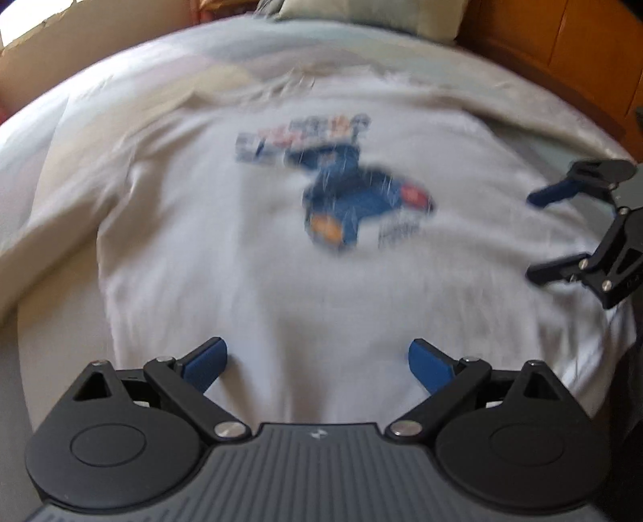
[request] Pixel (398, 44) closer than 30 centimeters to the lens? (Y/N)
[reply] N.
